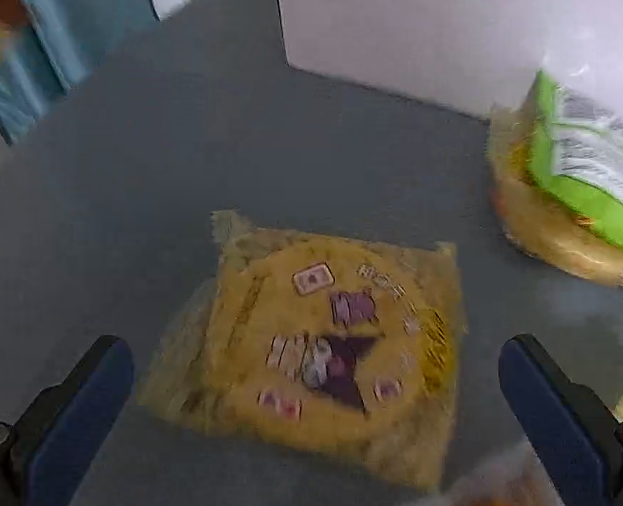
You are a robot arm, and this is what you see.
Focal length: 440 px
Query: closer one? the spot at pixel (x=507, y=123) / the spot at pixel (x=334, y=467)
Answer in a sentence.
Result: Of the two, the spot at pixel (x=507, y=123) and the spot at pixel (x=334, y=467), the one nearest the camera is the spot at pixel (x=334, y=467).
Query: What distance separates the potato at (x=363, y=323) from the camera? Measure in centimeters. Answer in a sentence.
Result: This image doesn't seem to have a potato in it.
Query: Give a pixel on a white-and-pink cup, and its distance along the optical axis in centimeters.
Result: I can't tell, because I don't see any white-and-pink cup.
